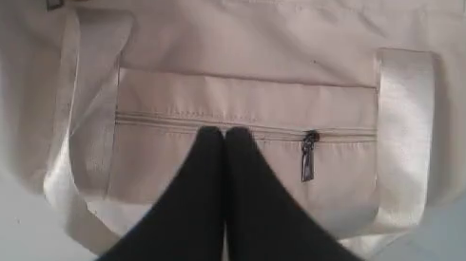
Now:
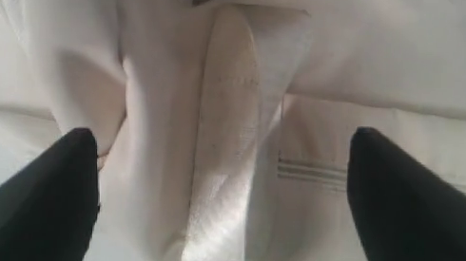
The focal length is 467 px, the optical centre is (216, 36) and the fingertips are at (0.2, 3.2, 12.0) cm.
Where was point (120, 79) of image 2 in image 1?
out of view
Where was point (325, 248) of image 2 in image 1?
[155, 171]
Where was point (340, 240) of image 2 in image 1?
[166, 168]
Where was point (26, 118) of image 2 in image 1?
out of view
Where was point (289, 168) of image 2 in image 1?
[125, 117]
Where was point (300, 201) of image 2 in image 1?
[133, 138]
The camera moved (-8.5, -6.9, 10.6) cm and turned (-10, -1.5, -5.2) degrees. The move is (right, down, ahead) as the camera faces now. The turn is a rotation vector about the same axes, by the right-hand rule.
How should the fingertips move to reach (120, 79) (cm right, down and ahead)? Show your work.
Same point in image 1: out of view, so can't triangulate
Depth by eye ≈ 16.1 cm
Right of the camera = (x − centre x) × depth ÷ focal length = (120 − 216) × 16.1 ÷ 467 = -3.3 cm
Down from the camera = (y − centre y) × depth ÷ focal length = (79 − 36) × 16.1 ÷ 467 = 1.5 cm
Offset = (right, down, depth) − fingertips = (-3.3, 1.5, 16.1) − (0.2, 3.2, 12.0) = (-3.5, -1.7, 4.1) cm
Between the fingers? no
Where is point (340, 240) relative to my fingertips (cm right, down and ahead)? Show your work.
Same point in image 1: (166, 168)
Lens distortion: small
Without the rotation = (166, 168) rotated by (10, 1.5, 5.2) degrees = (172, 79)
Parallax in x = 172 − 340 = -168 px
Pixels from centre = 172 − 216 = -44 px
Depth = (focal length × move right − pixels from centre × move ahead) ÷ parallax = (467 × (-8.5) − (-44) × 10.6) ÷ (-168) = (-3969.5 − (-466.4)) ÷ (-168) = -3503.1 ÷ (-168) = 20.9 cm
Right of the camera = (x − centre x) × depth ÷ focal length = (340 − 216) × 20.9 ÷ 467 = 5.5 cm
Down from the camera = (y − centre y) × depth ÷ focal length = (240 − 36) × 20.9 ÷ 467 = 9.1 cm
Offset = (right, down, depth) − fingertips = (5.5, 9.1, 20.9) − (0.2, 3.2, 12.0) = (5.3, 5.9, 8.9) cm
Between the fingers? no
